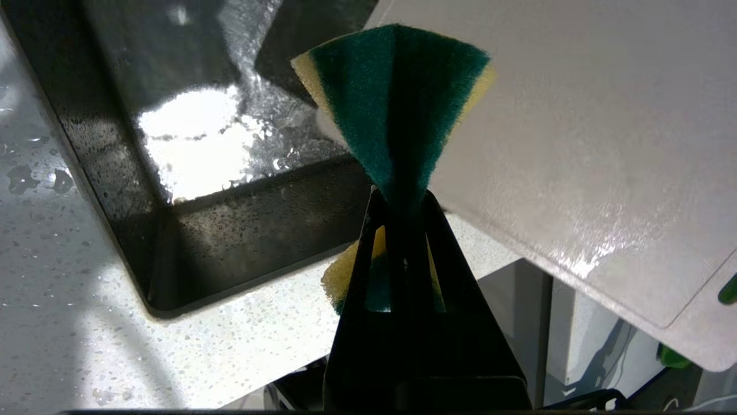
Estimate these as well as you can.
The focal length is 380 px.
Prompt: What's the camera's distance to the surface at column 27, row 166?
Response: about 0.213 meters

Prompt: The surface at column 235, row 391 or the surface at column 18, row 328: which one is nearer the camera?
Response: the surface at column 18, row 328

Prompt: From the camera's point of view, is the surface at column 107, row 219 more than 0.11 meters away?
Response: yes

Prompt: what is distance of the surface at column 228, row 31 to the camera
Response: about 0.425 meters

Prompt: Quick check: how far is the surface at column 228, row 31 from the surface at column 235, row 391?
Response: about 0.376 meters

